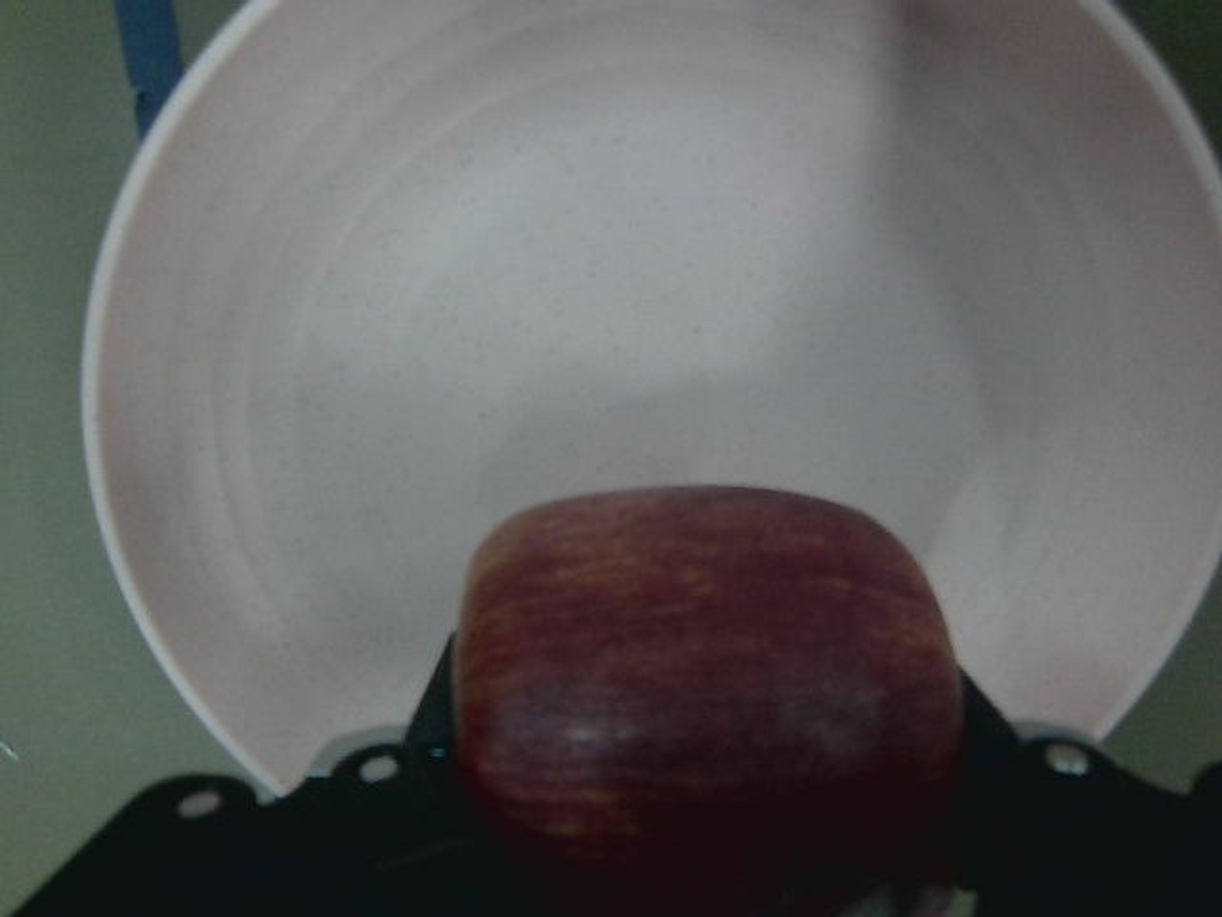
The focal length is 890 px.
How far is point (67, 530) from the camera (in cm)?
18.8
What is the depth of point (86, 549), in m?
0.190
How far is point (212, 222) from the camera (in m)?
0.146
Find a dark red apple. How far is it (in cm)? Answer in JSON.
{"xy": [711, 717], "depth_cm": 10.4}
